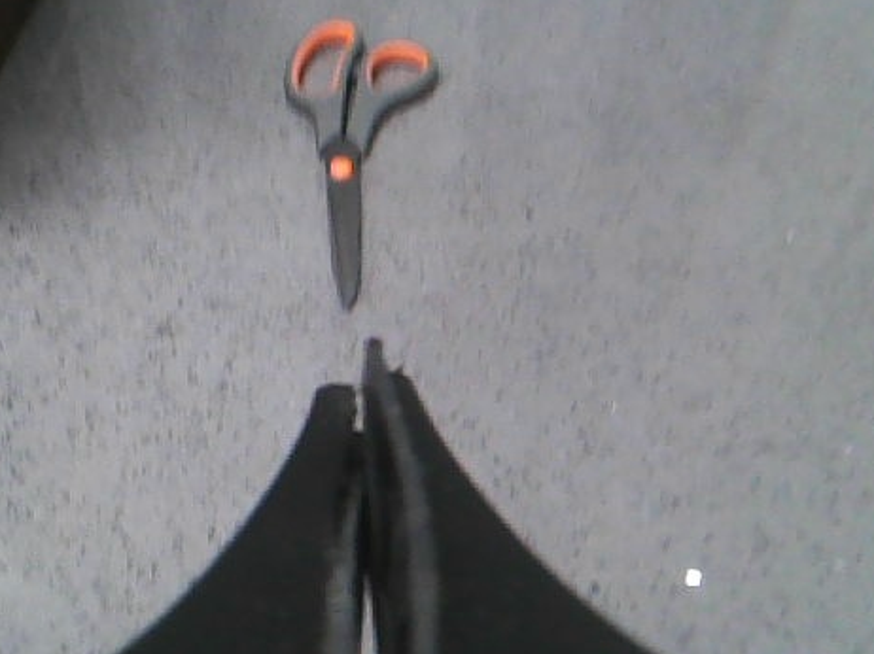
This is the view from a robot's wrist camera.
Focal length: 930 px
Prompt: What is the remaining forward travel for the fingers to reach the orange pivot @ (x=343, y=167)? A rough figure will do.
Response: about 304 millimetres

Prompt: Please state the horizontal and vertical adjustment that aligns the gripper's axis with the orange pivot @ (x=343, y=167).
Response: 9 millimetres to the left, then 65 millimetres down

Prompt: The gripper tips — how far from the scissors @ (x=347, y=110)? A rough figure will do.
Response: about 350 millimetres

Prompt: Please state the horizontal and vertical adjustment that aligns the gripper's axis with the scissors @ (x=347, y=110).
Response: 8 millimetres to the left, then 50 millimetres down

